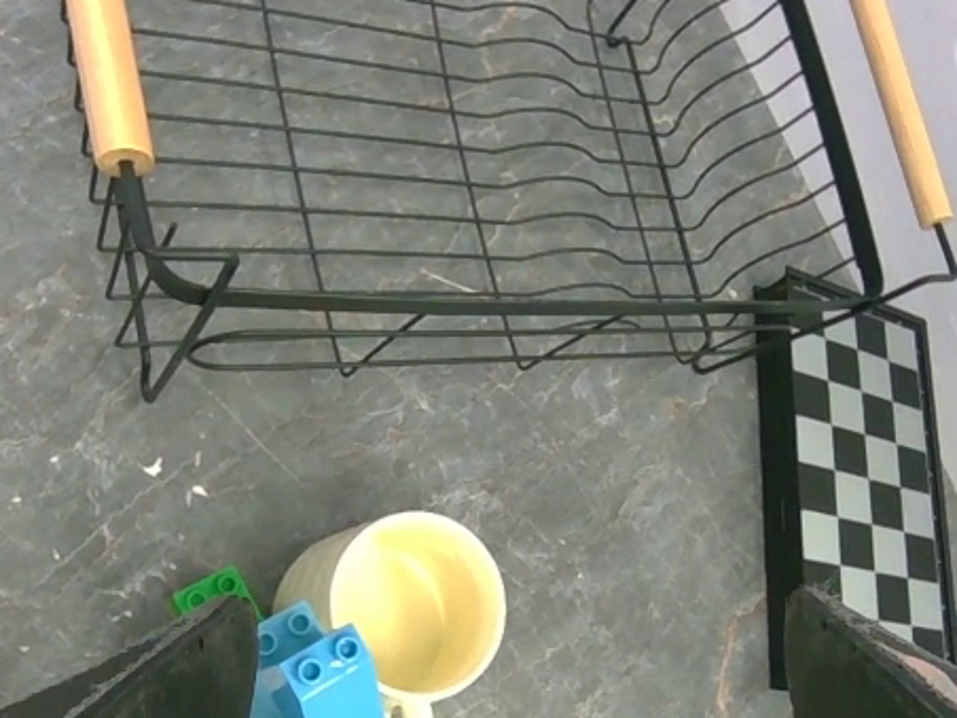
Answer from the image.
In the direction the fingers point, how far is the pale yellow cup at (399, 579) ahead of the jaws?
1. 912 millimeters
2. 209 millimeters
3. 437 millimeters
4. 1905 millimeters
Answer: 2
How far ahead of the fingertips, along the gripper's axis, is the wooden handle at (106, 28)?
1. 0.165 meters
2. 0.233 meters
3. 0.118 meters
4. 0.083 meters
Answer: 2
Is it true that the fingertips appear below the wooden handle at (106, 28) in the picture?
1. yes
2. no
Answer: 1
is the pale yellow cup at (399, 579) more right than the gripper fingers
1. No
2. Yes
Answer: 1
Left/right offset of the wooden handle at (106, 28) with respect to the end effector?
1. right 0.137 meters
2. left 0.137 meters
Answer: 2
